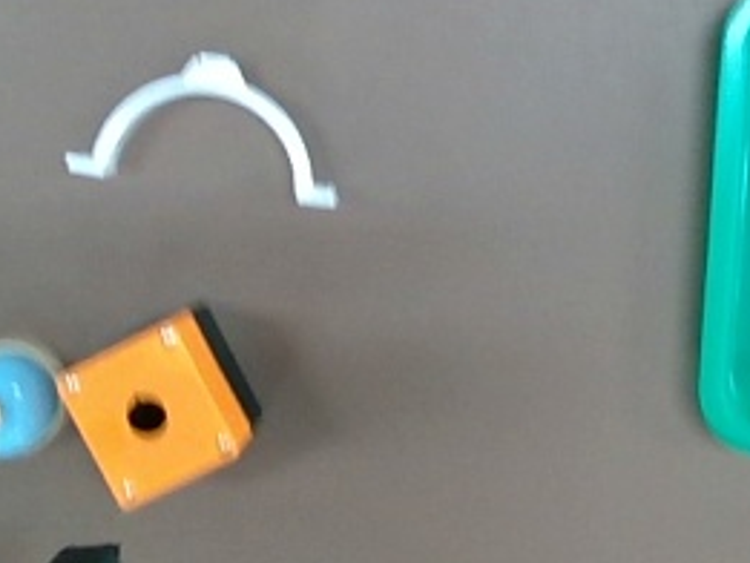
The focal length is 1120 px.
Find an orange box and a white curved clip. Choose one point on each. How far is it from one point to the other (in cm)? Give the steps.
Orange box: pixel (162, 409), depth ≈ 59.7 cm
White curved clip: pixel (214, 78), depth ≈ 62.8 cm
Gap in the image plane ≈ 18.1 cm
Depth gap = 62.8 - 59.7 = 3.1 cm
Total distance = sqrt(gap in the image plane^2 + depth gap^2) = sqrt(18.1^2 + 3.1^2) = 18.4 cm
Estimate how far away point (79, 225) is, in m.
0.646
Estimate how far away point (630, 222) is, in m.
0.645
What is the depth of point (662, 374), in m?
0.650
